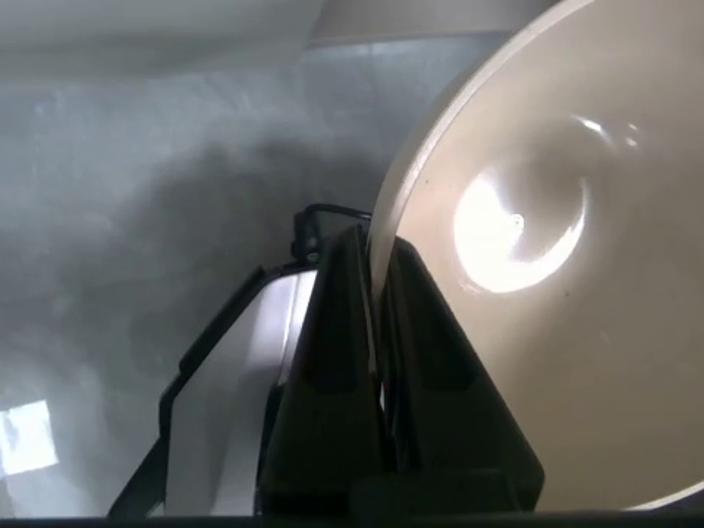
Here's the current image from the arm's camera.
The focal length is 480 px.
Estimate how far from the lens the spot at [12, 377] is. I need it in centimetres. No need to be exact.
Approx. 57 cm.
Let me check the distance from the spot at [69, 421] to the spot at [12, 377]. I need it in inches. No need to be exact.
Approx. 4 in.
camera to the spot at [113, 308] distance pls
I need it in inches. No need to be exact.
Approx. 23 in.
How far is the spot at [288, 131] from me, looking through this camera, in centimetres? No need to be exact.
Approx. 61 cm.
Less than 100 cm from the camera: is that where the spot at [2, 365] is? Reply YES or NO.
YES.
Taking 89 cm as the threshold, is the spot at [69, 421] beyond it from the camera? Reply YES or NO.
NO.
